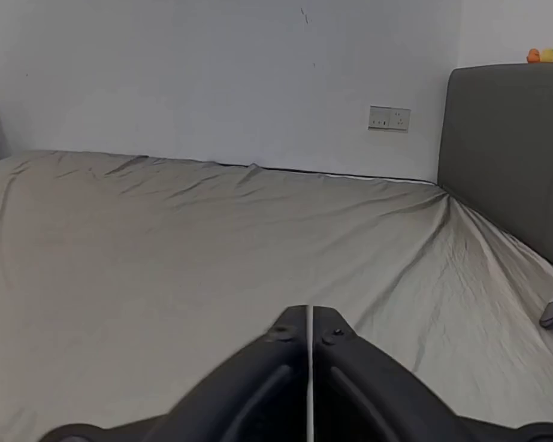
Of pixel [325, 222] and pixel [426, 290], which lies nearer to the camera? Pixel [426, 290]
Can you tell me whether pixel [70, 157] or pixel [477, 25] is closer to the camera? Pixel [477, 25]
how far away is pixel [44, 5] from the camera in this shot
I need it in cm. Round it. 116 centimetres
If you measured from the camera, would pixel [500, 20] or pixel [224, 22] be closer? Pixel [500, 20]
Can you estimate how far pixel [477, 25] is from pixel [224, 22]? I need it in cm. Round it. 103 centimetres
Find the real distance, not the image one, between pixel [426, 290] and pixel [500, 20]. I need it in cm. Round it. 99 centimetres
